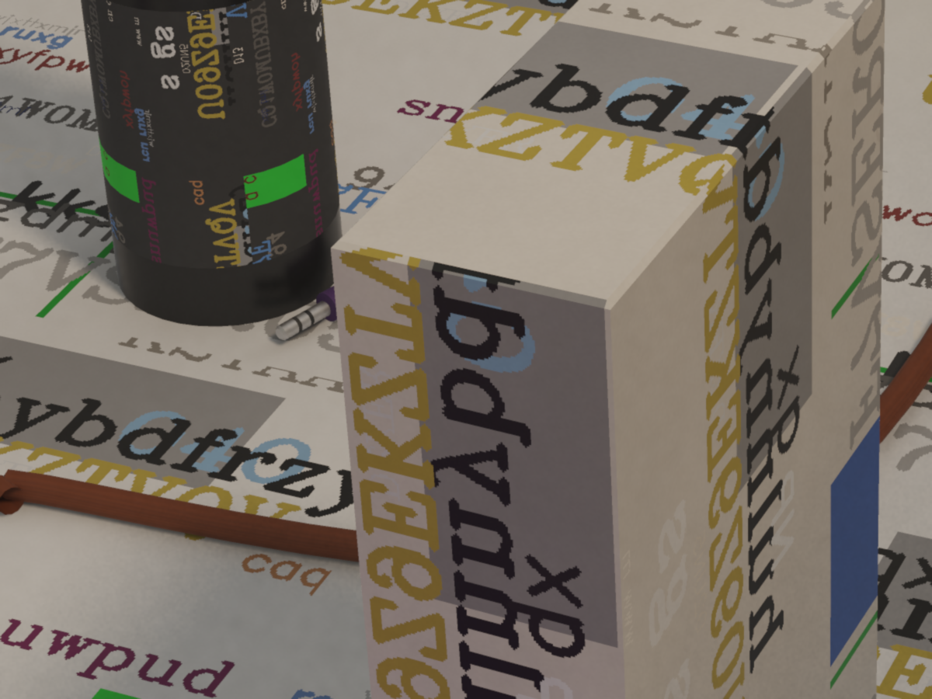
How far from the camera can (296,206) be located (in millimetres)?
736

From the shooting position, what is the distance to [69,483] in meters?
0.686

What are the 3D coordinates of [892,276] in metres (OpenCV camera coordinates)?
(0.094, -0.016, 0.746)

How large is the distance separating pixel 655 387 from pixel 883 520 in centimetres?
24.6

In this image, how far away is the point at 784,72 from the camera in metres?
0.460

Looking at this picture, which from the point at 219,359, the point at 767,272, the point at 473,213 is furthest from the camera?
the point at 219,359

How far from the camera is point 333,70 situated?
2.758 feet

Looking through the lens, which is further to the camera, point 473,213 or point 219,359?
point 219,359

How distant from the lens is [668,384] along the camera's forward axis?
43.7 centimetres

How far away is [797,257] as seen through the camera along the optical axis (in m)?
0.472

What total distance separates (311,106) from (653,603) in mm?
299

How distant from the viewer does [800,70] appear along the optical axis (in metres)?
0.461

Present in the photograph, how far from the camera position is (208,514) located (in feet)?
2.213

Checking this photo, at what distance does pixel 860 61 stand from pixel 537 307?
0.084 meters

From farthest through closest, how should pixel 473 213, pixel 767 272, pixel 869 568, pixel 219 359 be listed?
1. pixel 219 359
2. pixel 869 568
3. pixel 767 272
4. pixel 473 213

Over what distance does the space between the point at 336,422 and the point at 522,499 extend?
0.903ft

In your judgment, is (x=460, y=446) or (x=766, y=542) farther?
(x=766, y=542)

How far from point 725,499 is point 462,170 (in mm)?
61

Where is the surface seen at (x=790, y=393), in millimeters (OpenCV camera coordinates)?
(46, 6, 481)

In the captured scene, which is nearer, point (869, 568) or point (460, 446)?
point (460, 446)

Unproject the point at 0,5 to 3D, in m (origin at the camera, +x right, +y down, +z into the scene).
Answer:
(-0.121, -0.089, 0.881)

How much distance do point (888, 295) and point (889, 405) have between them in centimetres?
5.2

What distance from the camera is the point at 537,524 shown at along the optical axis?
1.437 ft
